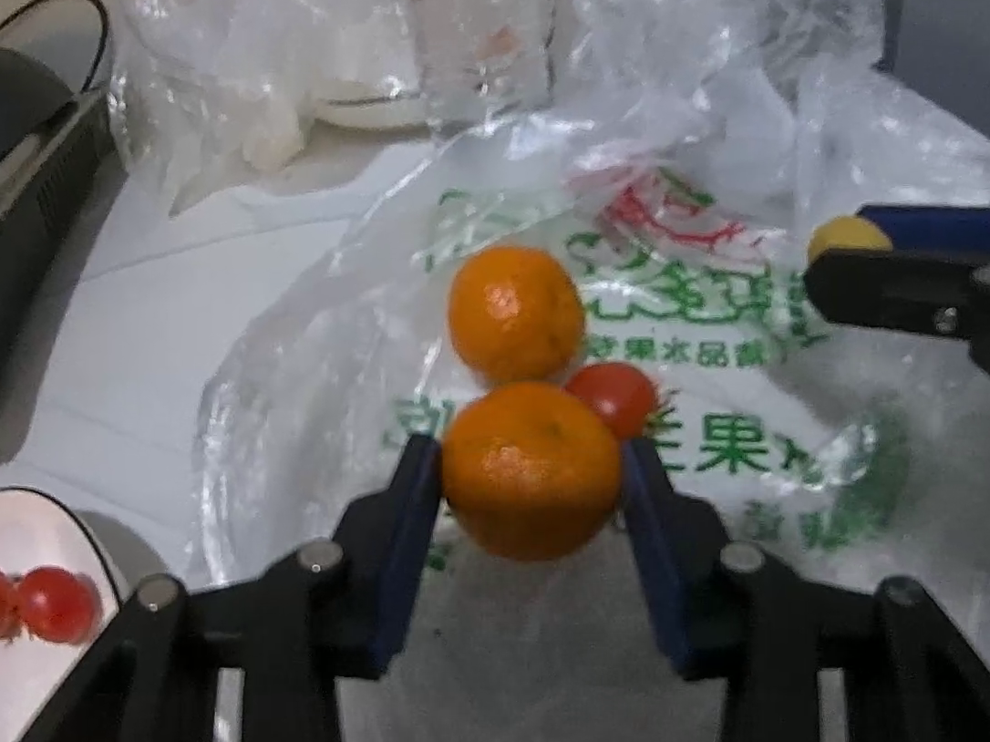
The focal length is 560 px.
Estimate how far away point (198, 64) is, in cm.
21.5
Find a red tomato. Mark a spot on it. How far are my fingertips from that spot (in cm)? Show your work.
Where the fingertips would meet: at (525, 458), depth ≈ 13.1 cm
Red tomato: at (619, 392), depth ≈ 15.2 cm
Ahead = object depth − fingertip depth = 15.2 − 13.1 = 2.1 cm
Right of the fingertips ≈ 2.6 cm
Down from the fingertips ≈ -1.3 cm
Straight-line distance = √(ahead² + right² + down²) = √(2.1² + 2.6² + (-1.3)²) = 3.6 cm
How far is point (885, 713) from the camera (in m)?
0.046
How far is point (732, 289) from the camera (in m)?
0.199
